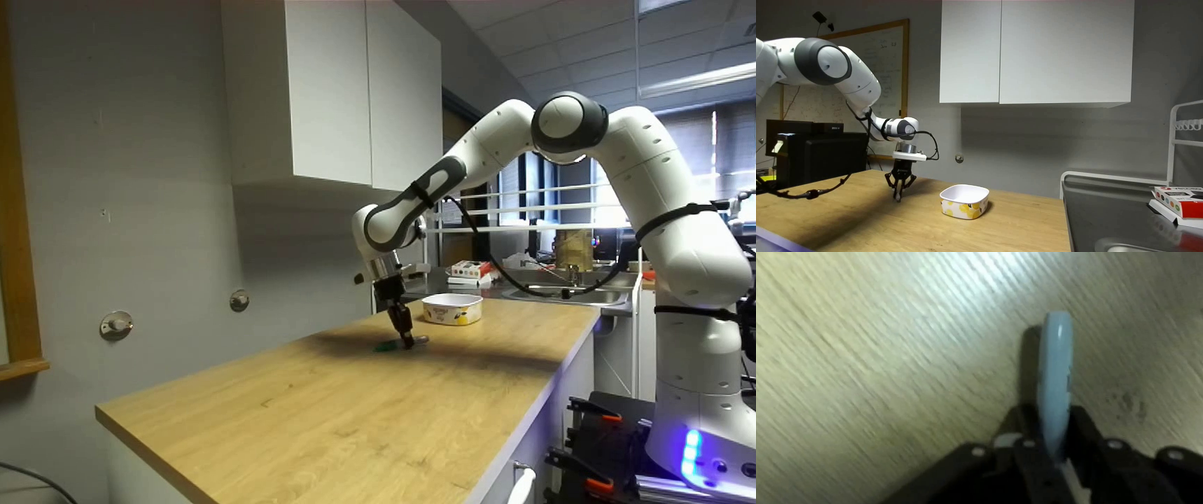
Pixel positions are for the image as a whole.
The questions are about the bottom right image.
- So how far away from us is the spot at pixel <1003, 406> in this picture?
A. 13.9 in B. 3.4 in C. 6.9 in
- C. 6.9 in
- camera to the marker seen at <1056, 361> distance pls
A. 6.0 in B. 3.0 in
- A. 6.0 in
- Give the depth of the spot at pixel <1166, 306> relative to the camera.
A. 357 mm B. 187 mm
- B. 187 mm
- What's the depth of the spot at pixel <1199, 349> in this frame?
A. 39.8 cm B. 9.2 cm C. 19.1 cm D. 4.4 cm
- C. 19.1 cm
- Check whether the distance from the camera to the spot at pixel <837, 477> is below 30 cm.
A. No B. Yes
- B. Yes
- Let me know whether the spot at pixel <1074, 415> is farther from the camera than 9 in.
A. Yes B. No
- B. No
